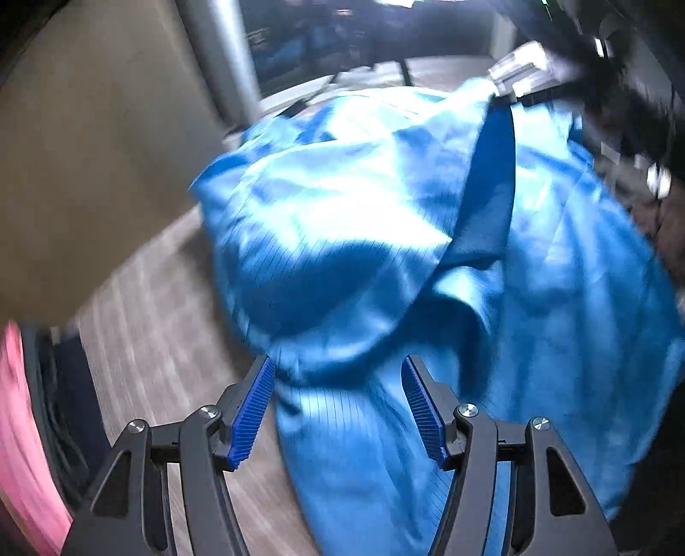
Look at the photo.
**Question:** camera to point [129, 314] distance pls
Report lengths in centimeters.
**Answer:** around 26.5 centimetres

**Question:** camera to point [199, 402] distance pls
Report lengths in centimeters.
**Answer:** around 21.6 centimetres

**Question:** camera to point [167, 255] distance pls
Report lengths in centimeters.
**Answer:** around 29.8 centimetres

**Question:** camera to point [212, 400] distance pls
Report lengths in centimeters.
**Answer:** around 21.7 centimetres

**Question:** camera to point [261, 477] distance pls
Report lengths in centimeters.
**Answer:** around 18.3 centimetres

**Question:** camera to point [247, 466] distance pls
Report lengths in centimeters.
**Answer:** around 18.8 centimetres

